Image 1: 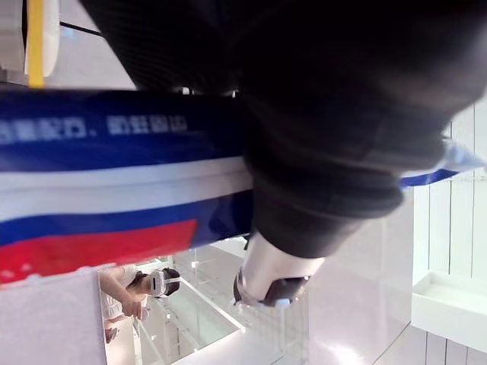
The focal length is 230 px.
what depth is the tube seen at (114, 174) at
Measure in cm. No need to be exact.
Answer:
5 cm
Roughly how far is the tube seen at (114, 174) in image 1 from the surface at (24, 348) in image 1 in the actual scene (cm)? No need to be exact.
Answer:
47 cm
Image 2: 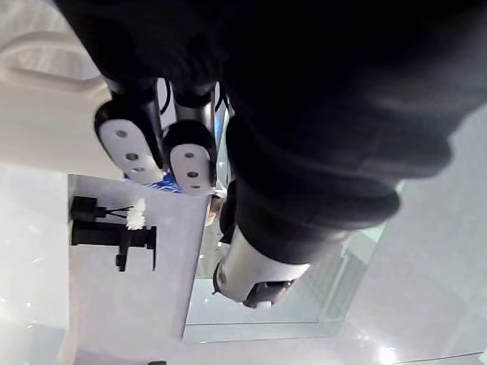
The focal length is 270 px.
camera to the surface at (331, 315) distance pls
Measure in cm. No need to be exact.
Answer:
100 cm
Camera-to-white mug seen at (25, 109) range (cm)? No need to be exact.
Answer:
18 cm
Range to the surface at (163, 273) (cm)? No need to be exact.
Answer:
72 cm
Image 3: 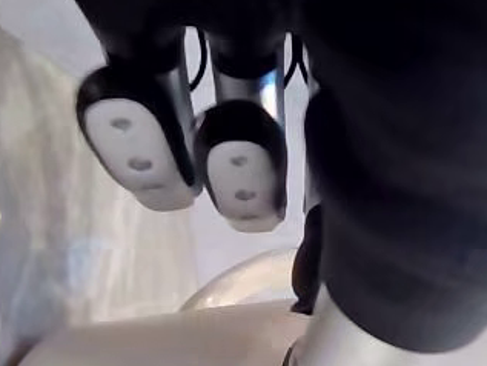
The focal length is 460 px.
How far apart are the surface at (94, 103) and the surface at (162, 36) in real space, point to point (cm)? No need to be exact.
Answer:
2 cm
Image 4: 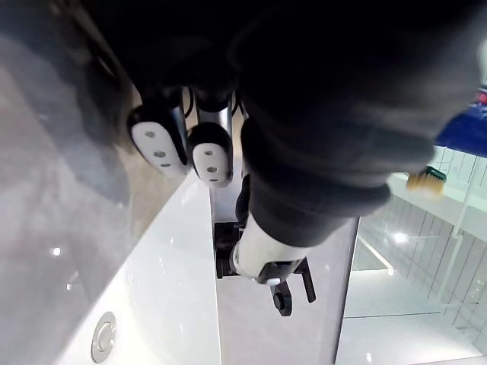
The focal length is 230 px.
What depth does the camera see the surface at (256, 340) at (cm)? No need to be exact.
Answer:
58 cm
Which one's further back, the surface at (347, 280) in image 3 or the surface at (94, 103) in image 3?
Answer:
The surface at (94, 103) in image 3
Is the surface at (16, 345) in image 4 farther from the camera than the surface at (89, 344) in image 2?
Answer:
No
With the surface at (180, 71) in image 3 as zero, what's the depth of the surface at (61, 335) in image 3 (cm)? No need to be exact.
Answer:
3 cm
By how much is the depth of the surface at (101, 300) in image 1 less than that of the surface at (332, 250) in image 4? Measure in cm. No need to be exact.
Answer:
11 cm
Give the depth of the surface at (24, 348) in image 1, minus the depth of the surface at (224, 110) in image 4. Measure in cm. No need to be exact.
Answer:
23 cm
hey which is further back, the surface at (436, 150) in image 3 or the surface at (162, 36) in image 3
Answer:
The surface at (162, 36) in image 3
